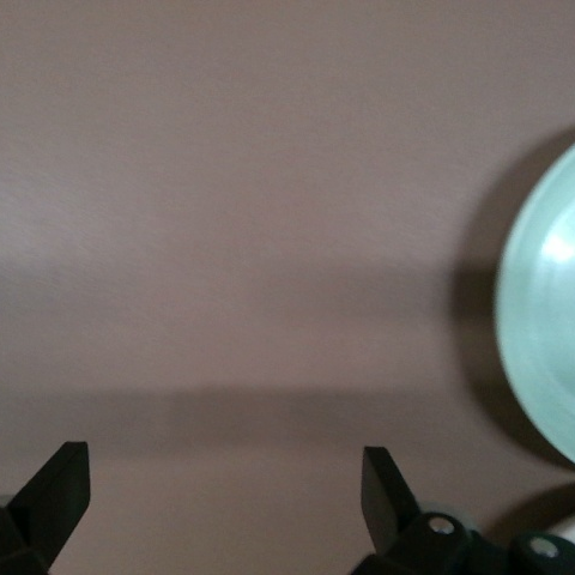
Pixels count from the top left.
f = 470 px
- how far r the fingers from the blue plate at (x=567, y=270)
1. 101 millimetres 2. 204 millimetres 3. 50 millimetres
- 2
